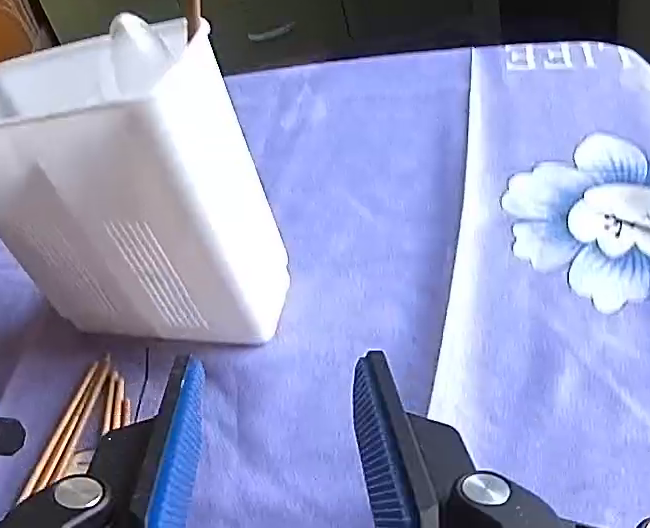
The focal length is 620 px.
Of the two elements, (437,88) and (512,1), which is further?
(512,1)

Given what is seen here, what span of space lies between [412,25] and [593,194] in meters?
1.679

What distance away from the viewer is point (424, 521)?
0.078 meters

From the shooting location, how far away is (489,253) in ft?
1.073

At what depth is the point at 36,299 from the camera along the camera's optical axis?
387 millimetres

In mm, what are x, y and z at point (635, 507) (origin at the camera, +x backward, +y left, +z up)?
(-216, -129, -100)

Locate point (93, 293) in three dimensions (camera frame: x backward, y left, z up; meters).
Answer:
(-0.313, 0.123, -0.017)

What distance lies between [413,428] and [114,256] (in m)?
0.217

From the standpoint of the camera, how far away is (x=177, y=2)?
1.676m

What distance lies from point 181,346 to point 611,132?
11.87 inches

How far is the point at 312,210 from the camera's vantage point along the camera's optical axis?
38.4cm

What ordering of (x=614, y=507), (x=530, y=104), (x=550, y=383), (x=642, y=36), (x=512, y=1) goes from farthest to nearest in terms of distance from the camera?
(x=512, y=1), (x=642, y=36), (x=530, y=104), (x=550, y=383), (x=614, y=507)

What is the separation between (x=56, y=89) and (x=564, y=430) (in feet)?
0.952

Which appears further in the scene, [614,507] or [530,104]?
[530,104]

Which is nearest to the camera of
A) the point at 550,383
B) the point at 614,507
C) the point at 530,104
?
the point at 614,507

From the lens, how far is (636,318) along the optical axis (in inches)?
10.87

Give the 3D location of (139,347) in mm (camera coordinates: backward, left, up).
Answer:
(-336, 104, -48)

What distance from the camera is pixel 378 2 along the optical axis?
177.3 cm

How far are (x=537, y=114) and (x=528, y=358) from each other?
0.196 metres

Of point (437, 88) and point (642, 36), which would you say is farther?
point (642, 36)

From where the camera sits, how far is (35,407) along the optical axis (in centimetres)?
31.9

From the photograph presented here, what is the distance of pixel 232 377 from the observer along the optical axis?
1.019 ft

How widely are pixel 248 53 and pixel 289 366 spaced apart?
67.41 inches
